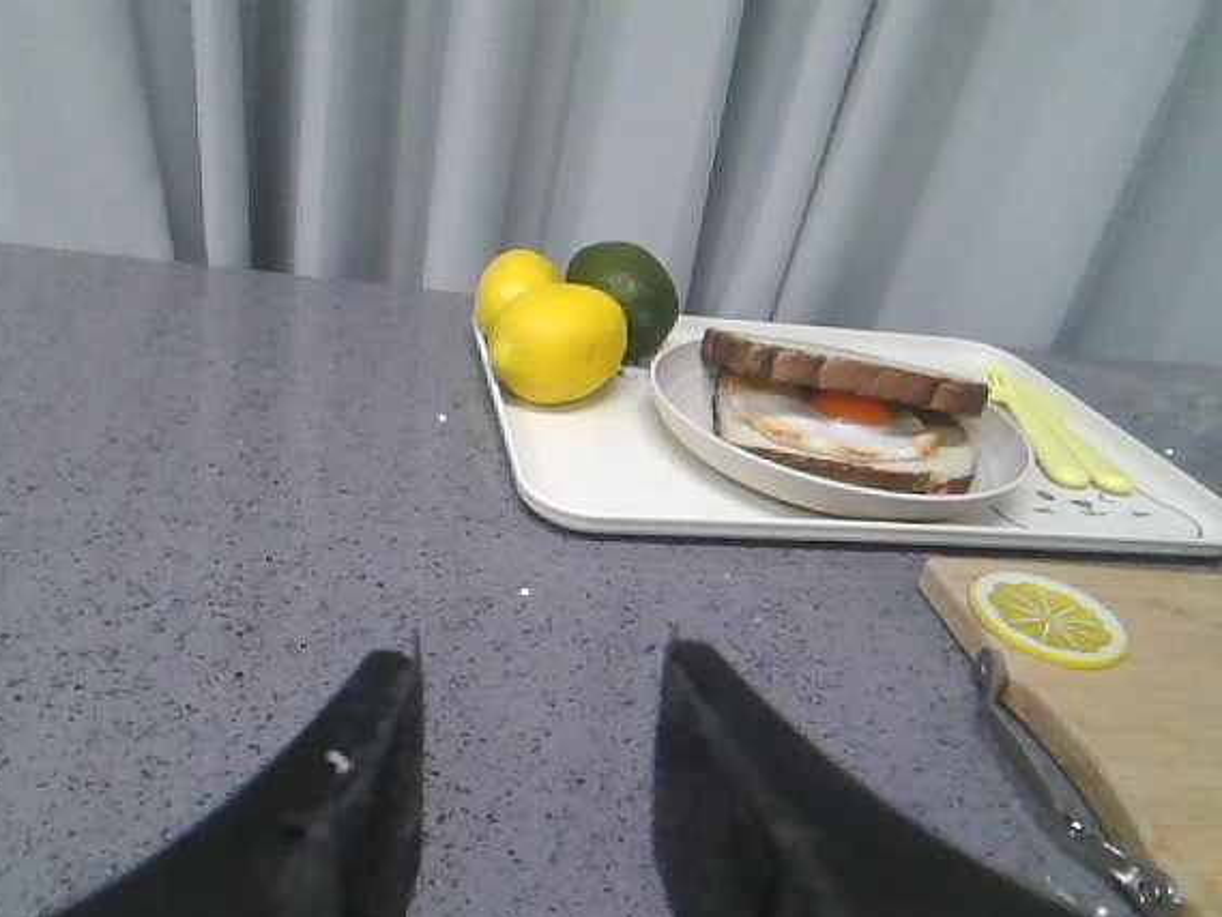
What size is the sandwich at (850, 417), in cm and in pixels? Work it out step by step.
Physical size ≈ 13.7 cm
Opposite edges: (714, 387), (976, 445)
Apparent size = √((976 − 714)² + (445 − 387)²) = 268 px
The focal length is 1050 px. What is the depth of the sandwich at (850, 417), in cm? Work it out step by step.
Distance from the camera = focal length × physical size ÷ apparent size = 1050 × 13.7 ÷ 268 = 53.7 cm
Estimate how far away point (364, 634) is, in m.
0.38
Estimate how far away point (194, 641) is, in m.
0.36
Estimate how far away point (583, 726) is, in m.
0.35
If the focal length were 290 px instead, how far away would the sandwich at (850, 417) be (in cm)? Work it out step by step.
Distance from the camera = focal length × physical size ÷ apparent size = 290 × 13.7 ÷ 268 = 14.8 cm
